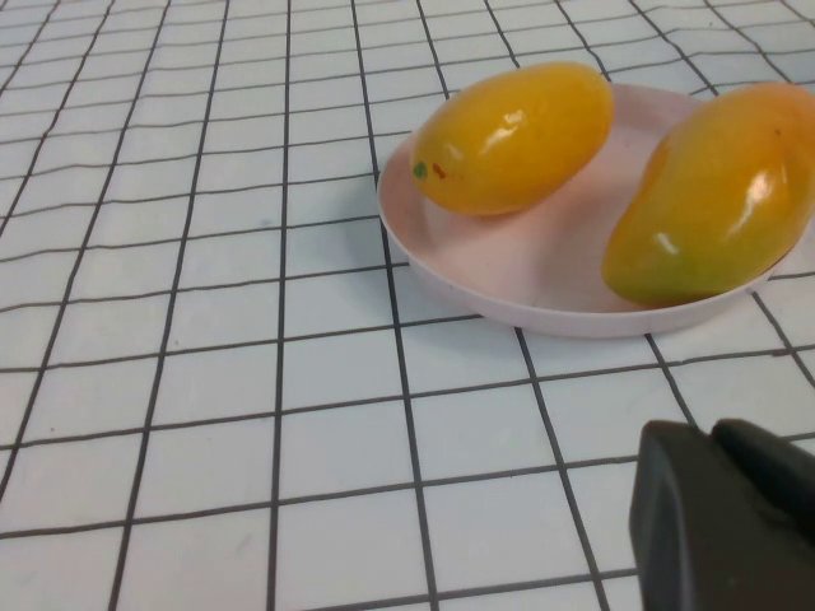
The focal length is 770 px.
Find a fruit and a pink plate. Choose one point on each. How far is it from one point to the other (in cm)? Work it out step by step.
Fruit: at (504, 143), depth: about 31.5 cm
Pink plate: at (522, 270), depth: about 33.3 cm
Difference in the image plane: about 5.2 cm
Depth difference = 33.3 - 31.5 = 1.8 cm
Total distance = sqrt(difference in the image plane^2 + depth difference^2) = sqrt(5.2^2 + 1.8^2) = 5.5 cm
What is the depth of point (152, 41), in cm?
57.3
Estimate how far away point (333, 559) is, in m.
0.241
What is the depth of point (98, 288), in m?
0.356
